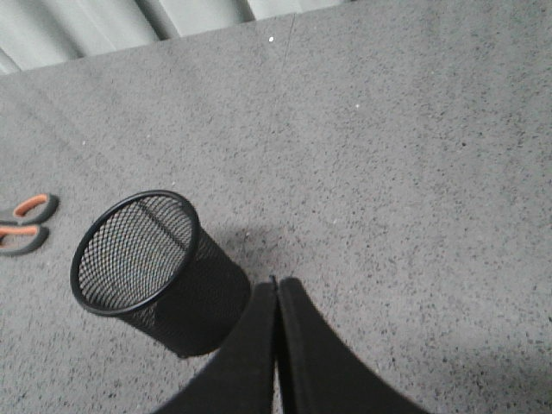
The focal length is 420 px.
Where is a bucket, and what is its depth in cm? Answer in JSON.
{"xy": [151, 268], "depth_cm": 33.5}
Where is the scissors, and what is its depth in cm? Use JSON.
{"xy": [26, 224], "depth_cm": 46.1}
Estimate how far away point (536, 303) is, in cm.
26.0
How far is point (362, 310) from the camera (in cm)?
29.2
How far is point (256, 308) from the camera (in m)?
0.095
